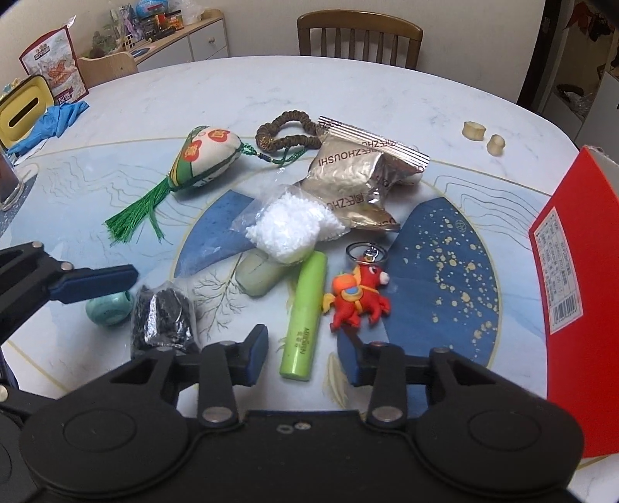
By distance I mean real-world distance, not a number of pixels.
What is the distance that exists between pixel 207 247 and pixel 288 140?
0.417ft

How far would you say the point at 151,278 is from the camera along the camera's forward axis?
0.199m

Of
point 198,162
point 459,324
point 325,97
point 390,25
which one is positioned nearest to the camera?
point 459,324

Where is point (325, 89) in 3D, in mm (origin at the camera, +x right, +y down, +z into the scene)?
(32, -247, 354)

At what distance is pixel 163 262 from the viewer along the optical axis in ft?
0.676

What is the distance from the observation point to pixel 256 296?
189mm

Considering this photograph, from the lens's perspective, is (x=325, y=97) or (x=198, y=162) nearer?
(x=198, y=162)

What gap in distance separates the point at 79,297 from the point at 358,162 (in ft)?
0.633

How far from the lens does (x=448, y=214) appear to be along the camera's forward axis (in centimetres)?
22.5

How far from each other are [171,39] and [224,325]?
3.008 ft

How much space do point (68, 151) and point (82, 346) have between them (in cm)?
36.8

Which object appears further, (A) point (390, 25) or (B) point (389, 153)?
(A) point (390, 25)

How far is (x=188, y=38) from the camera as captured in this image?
673mm

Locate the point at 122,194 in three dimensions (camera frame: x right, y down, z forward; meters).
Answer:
(-0.189, -0.074, 0.254)

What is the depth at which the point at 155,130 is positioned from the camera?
321 millimetres

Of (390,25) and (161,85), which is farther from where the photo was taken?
(390,25)

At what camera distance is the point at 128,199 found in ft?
0.818

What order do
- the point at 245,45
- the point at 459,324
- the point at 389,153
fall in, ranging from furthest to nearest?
the point at 245,45 → the point at 389,153 → the point at 459,324

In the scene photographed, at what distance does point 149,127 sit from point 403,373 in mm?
415

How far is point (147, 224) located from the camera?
0.228m

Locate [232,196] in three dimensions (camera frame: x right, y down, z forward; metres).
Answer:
(-0.061, -0.059, 0.241)

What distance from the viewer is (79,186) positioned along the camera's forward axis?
10.73 inches

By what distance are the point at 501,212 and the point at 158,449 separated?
0.299 m
